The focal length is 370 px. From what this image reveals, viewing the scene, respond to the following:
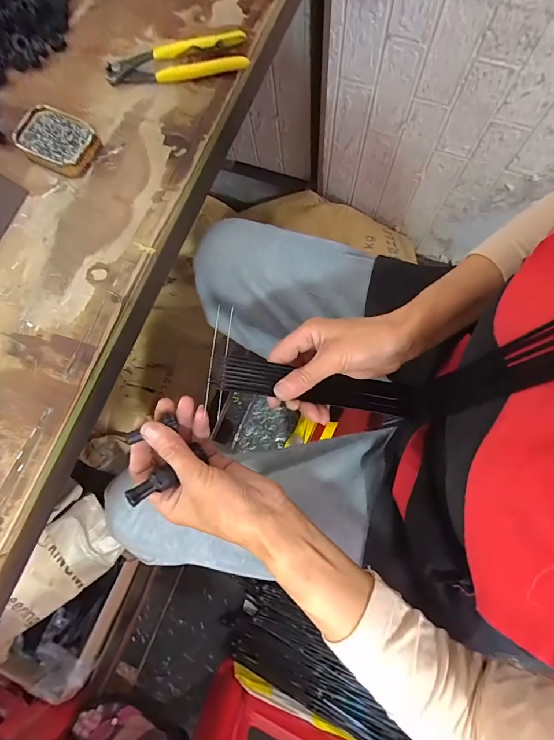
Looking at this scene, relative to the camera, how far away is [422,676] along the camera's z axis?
0.898 feet

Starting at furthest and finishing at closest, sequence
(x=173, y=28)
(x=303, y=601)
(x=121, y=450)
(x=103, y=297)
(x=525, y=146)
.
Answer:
(x=121, y=450)
(x=525, y=146)
(x=173, y=28)
(x=103, y=297)
(x=303, y=601)

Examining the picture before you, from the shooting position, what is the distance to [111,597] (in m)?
0.855

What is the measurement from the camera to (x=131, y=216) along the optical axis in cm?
39.7

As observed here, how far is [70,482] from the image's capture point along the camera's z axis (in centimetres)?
69.5

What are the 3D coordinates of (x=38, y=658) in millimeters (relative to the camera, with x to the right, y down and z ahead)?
(-502, 606, 773)

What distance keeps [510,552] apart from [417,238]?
102.1cm

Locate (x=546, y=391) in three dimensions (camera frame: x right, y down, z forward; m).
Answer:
(0.156, 0.013, 0.213)

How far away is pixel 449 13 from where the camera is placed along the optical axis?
21.62 inches

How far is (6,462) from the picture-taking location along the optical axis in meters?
0.346

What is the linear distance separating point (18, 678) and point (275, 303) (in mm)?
943

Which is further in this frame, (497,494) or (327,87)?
(327,87)

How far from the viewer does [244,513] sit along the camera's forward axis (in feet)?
0.880

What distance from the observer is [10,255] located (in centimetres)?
39.7

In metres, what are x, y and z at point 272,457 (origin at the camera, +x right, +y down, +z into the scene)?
(-0.006, 0.104, 0.441)

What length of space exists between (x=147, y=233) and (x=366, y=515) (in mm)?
390

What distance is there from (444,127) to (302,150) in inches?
13.17

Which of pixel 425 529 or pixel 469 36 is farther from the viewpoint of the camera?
pixel 469 36

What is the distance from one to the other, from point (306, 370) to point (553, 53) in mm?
681

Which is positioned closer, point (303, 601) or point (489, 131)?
point (303, 601)

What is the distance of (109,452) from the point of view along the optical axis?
102.1cm

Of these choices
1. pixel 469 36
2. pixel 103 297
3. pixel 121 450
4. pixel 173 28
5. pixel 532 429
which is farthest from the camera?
pixel 121 450
